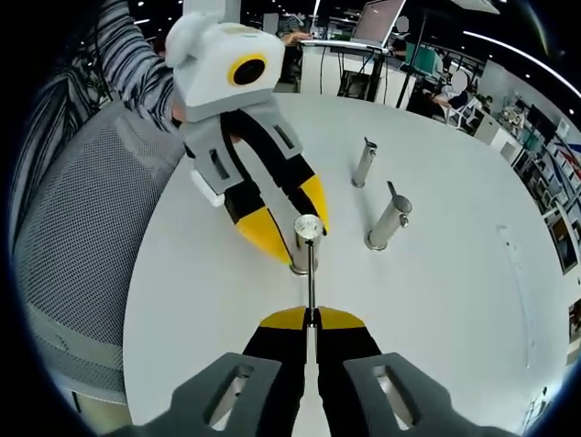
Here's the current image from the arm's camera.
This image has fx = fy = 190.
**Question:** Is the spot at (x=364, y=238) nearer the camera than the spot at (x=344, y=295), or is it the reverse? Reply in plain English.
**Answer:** The spot at (x=344, y=295) is nearer.

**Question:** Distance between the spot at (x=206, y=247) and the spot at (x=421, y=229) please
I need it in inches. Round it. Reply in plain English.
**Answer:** Roughly 10 inches in a straight line.

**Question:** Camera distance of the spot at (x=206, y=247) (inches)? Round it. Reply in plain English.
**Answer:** 7 inches, roughly.

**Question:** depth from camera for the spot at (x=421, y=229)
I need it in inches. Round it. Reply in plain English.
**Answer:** 8 inches from the camera.

